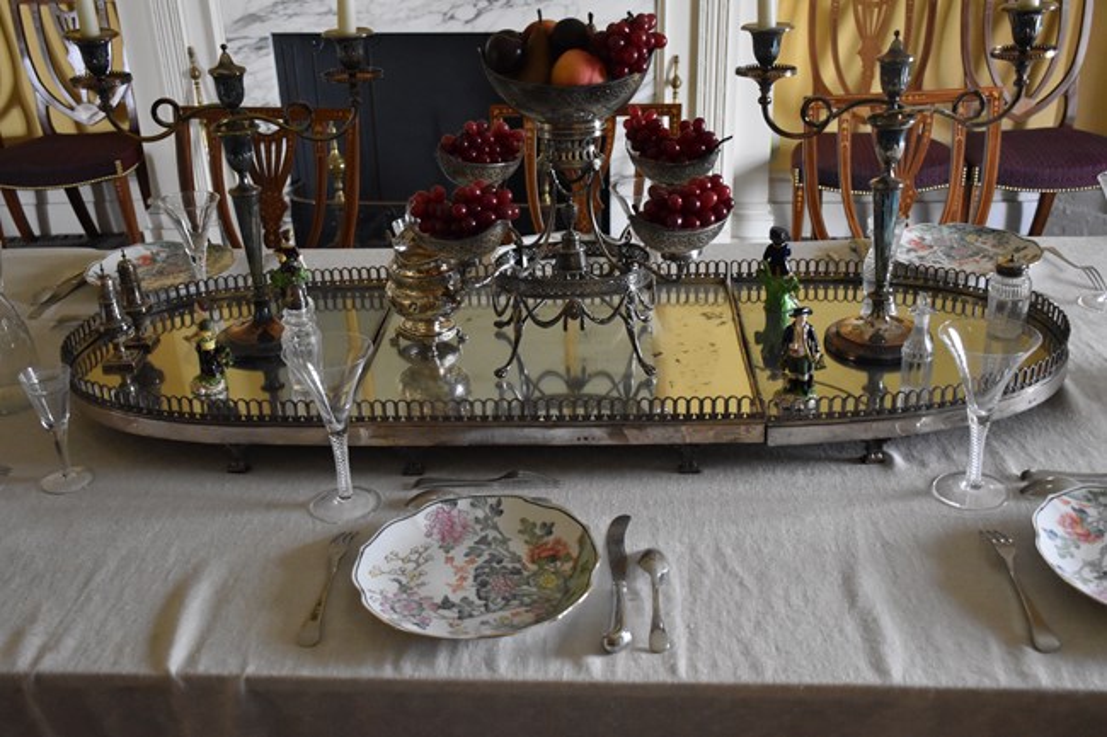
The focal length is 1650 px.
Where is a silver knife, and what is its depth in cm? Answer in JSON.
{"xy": [617, 584], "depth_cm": 158.3}
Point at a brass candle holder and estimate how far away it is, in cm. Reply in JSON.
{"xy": [235, 150], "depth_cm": 194.0}
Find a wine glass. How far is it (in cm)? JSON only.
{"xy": [334, 409], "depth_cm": 169.4}
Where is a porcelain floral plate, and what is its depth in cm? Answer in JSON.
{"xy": [476, 567], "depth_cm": 162.9}
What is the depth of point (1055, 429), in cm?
183.5
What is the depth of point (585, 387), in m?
1.88
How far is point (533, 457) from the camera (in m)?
1.82
